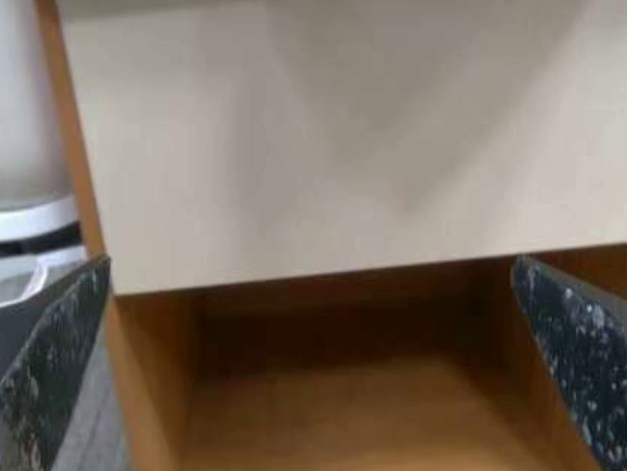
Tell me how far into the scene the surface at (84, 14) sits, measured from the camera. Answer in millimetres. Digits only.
241
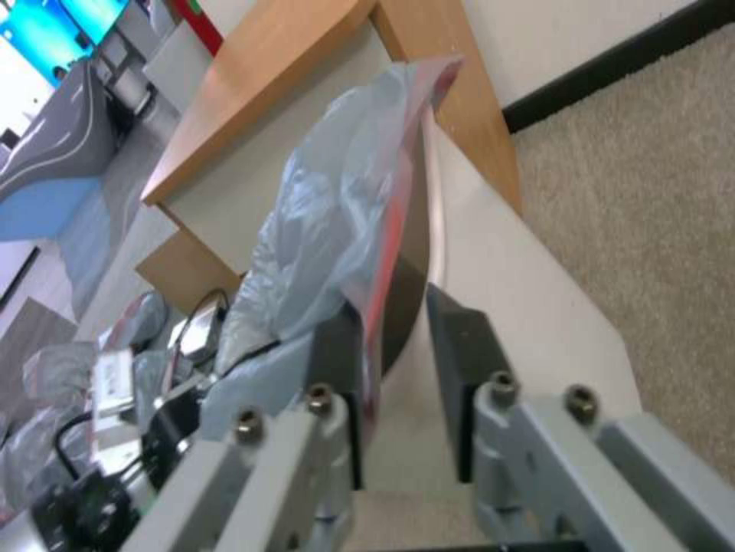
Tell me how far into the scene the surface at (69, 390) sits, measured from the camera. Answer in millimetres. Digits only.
1433
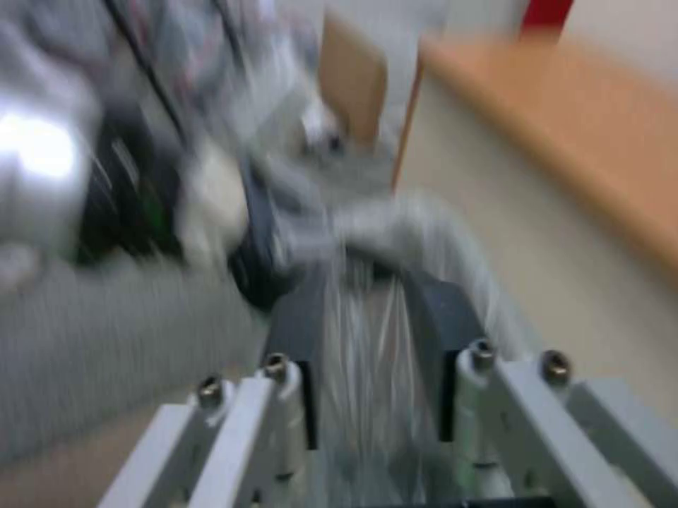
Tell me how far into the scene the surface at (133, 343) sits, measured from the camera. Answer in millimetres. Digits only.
593
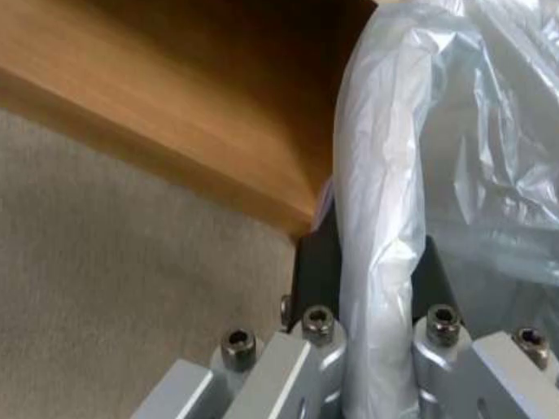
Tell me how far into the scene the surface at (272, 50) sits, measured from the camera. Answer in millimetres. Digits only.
508
